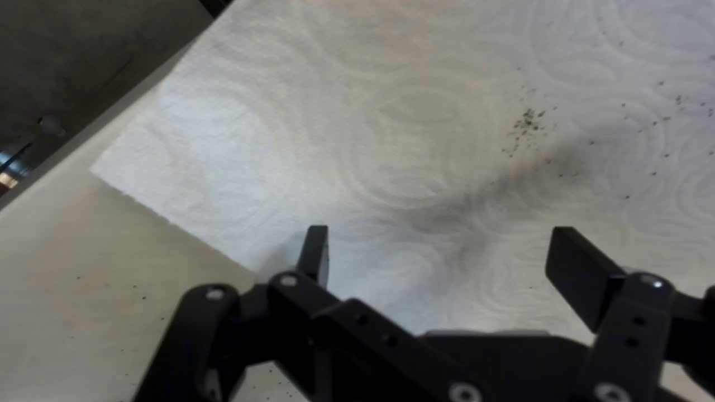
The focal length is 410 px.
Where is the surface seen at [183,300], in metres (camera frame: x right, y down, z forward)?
(-0.046, 0.026, 0.106)

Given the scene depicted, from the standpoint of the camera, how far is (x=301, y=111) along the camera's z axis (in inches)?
5.82

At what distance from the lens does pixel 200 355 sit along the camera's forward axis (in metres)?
0.086

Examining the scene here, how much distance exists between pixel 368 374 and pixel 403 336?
11 millimetres

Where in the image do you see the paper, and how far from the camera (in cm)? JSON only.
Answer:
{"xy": [391, 128], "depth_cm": 15.5}

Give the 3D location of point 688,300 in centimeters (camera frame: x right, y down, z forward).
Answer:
(9.2, 2.8, 11.5)

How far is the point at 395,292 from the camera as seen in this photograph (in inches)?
8.29

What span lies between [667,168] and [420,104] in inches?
4.57

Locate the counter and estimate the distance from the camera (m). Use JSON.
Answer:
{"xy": [78, 279], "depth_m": 0.188}

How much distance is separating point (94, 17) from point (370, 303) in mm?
1000

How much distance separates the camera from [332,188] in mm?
169

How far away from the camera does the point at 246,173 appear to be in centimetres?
16.1

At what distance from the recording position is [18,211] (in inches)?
6.43

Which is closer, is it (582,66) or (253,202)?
(582,66)

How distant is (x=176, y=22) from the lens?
90.9 cm

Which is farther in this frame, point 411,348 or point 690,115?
point 690,115

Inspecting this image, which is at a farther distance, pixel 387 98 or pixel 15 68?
pixel 15 68

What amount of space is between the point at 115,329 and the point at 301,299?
15.7 cm

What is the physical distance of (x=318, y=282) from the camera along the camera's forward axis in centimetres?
12.7
